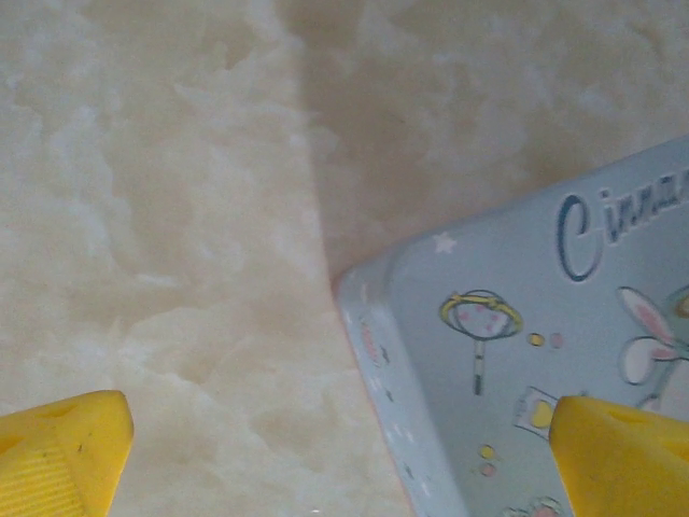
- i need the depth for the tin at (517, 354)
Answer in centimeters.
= 10.8
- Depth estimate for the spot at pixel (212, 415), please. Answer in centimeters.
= 16.1
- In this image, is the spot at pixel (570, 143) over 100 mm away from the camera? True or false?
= true
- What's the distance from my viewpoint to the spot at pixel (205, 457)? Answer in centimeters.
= 15.9
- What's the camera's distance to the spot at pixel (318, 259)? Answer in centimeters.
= 17.5
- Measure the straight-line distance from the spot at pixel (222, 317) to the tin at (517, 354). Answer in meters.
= 0.107
